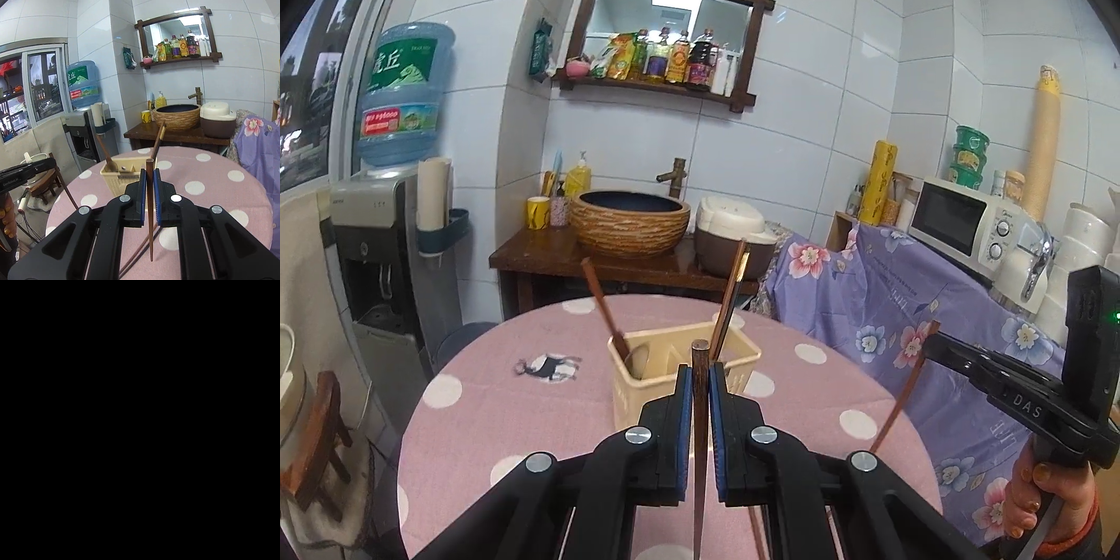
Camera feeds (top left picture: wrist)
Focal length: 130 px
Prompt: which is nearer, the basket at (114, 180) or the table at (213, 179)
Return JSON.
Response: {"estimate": "basket"}

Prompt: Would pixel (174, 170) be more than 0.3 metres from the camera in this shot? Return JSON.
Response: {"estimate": true}

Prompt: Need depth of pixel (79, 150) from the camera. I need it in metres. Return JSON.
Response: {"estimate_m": 1.164}

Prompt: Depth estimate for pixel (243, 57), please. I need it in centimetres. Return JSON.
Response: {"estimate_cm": 68.1}

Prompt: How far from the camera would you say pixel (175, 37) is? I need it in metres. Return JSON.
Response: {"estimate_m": 0.888}

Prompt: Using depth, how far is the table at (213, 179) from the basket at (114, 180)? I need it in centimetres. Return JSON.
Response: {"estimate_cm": 34.7}

